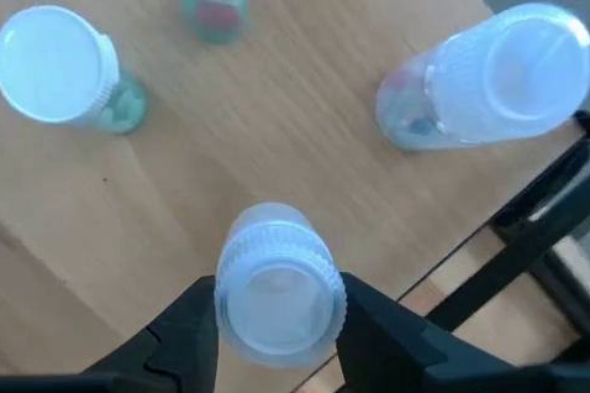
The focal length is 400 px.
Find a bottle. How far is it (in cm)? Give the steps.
Position in the image: (498, 84)
Edge pixels: (461, 32), (514, 138)
Size in the image = √((514 − 461)² + (138 − 32)²) = 119 px
Physical size ≈ 3.1 cm
Distance from the camera = focal length × physical size ÷ size in the image = 400 × 3.1 ÷ 119 = 10.4 cm
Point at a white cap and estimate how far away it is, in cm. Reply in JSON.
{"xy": [56, 73], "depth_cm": 9.1}
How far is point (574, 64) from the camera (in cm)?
9.5
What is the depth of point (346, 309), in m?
0.088
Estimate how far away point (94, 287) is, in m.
0.162
